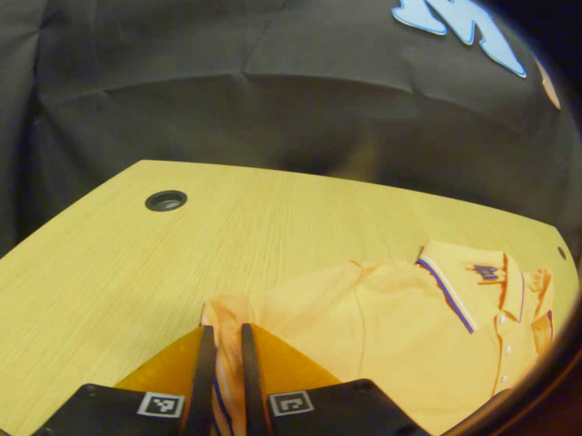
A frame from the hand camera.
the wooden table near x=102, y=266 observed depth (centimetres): 17.0
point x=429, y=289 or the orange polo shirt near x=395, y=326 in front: orange polo shirt near x=395, y=326
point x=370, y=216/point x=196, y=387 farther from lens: point x=370, y=216
